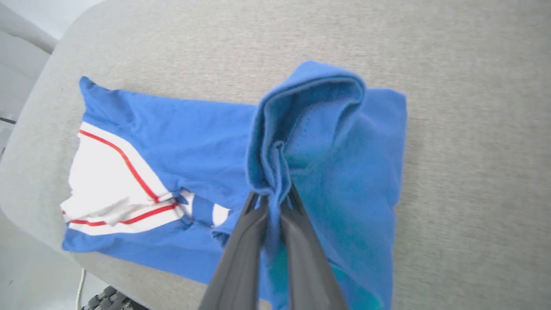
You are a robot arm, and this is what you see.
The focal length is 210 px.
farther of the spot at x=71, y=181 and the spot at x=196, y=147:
The spot at x=71, y=181.
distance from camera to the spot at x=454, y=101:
155 mm.
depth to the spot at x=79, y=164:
244 mm.
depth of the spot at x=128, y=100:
241 mm.
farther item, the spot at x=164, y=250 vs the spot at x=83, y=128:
The spot at x=83, y=128.
